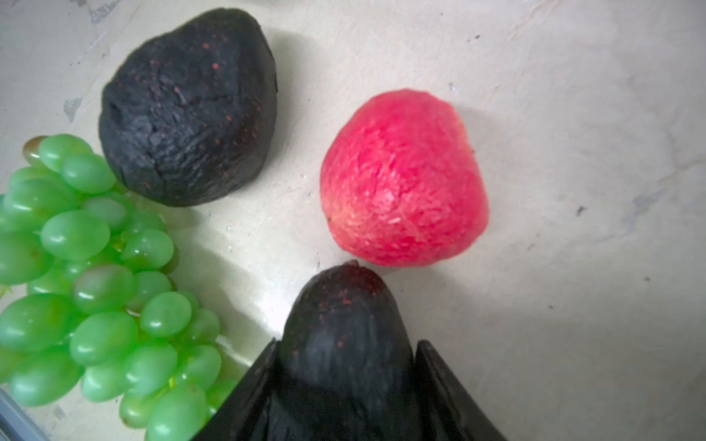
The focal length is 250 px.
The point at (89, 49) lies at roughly 184 mm from the camera.
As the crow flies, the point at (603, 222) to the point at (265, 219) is 155 mm.
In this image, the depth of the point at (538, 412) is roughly 101 mm.
